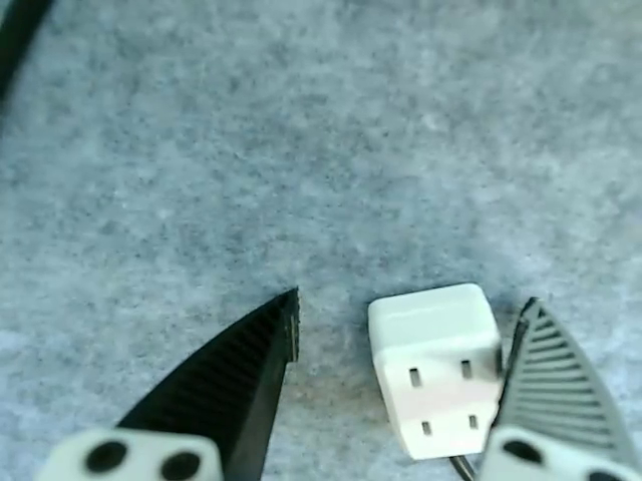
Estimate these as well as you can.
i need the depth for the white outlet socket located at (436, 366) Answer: Depth: 105 mm.
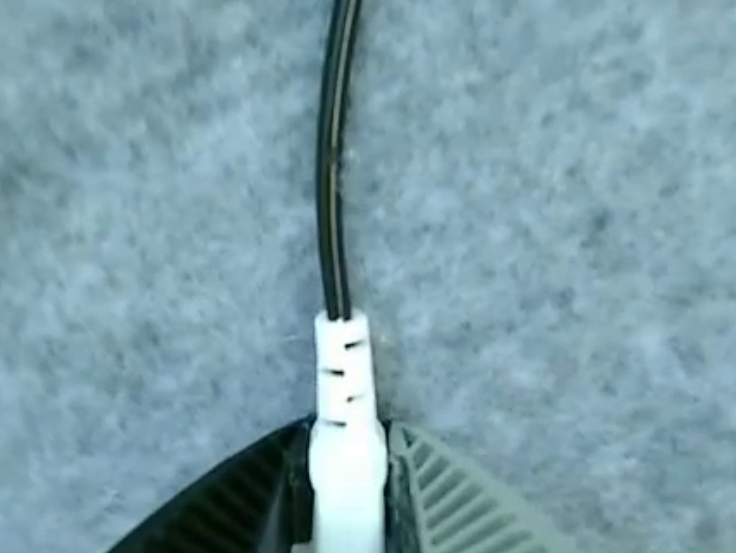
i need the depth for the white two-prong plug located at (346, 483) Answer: Depth: 104 mm.
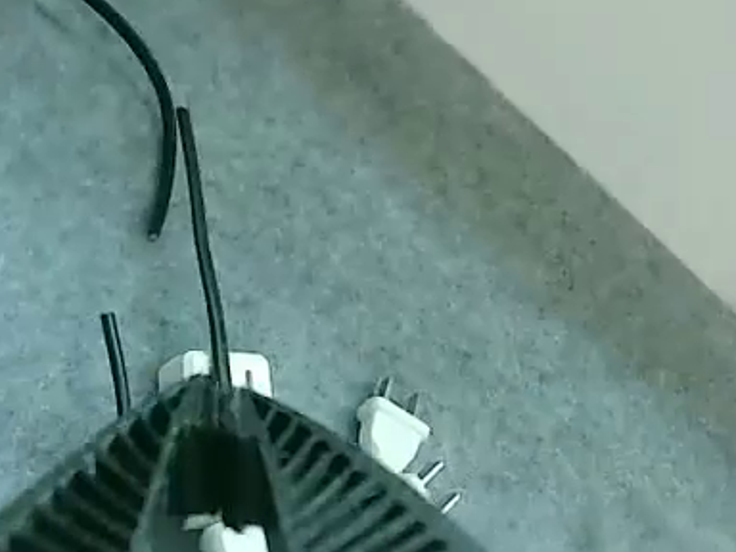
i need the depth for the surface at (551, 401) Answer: Depth: 368 mm.
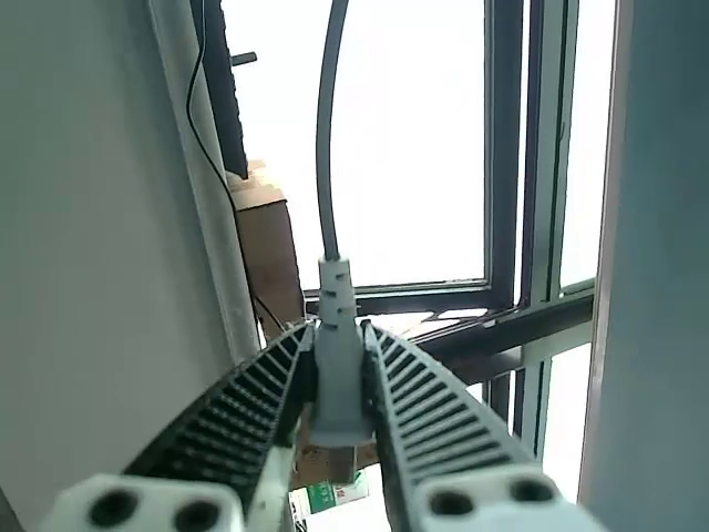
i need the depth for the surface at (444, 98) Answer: Depth: 863 mm.
